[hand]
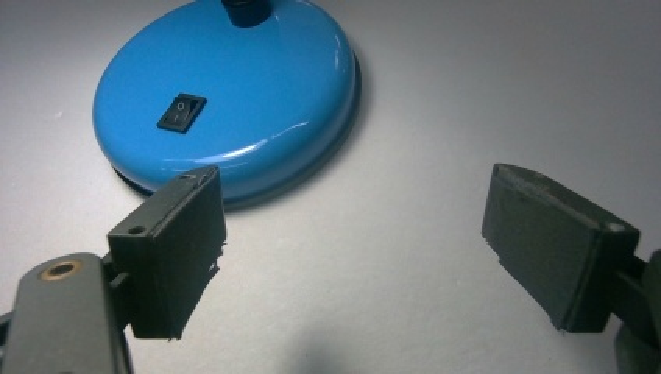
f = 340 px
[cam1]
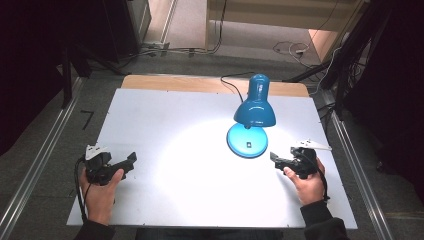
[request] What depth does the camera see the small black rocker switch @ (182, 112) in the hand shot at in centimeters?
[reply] 16
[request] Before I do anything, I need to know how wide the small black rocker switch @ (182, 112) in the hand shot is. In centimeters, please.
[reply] 2
